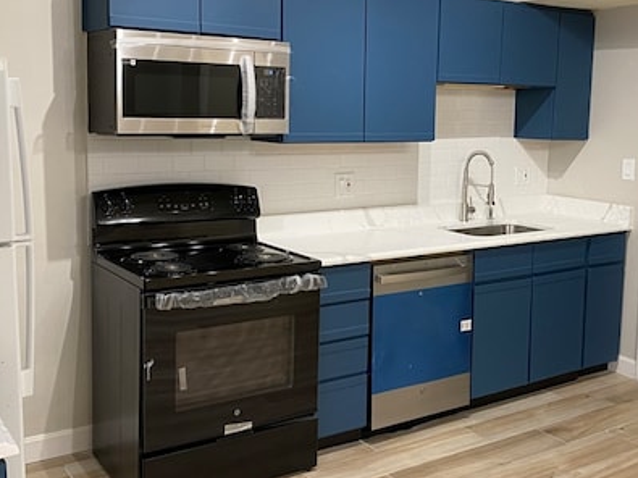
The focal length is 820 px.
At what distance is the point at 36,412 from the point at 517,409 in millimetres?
2294

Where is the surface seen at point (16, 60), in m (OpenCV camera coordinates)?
(-1.19, -0.71, 3.29)

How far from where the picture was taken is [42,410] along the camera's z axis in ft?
11.7

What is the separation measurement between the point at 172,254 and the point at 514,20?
2.22 m

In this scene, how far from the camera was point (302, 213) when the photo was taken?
13.2ft

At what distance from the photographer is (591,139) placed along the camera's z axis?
4.71m

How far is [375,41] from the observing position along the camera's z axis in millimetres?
3775

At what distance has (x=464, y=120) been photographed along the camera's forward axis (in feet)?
15.0

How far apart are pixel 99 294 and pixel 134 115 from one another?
790 millimetres

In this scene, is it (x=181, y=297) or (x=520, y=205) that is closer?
(x=181, y=297)

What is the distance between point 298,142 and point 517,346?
157 centimetres

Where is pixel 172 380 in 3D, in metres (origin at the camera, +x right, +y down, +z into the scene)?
(-0.54, 0.52, 3.08)

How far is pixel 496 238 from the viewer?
3.99 metres

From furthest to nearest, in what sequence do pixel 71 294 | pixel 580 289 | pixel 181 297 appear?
pixel 580 289
pixel 71 294
pixel 181 297

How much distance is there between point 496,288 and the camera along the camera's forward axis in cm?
402

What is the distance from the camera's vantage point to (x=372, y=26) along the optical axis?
375cm

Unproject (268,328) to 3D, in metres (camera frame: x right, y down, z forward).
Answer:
(-0.20, 0.35, 3.27)

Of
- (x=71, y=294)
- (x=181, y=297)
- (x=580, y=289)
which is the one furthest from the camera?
(x=580, y=289)

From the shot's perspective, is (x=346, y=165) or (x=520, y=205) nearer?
(x=346, y=165)

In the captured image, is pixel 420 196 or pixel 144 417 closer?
pixel 144 417

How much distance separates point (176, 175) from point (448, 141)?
1633 mm

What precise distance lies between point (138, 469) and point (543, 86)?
115 inches

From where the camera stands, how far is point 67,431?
11.9 ft
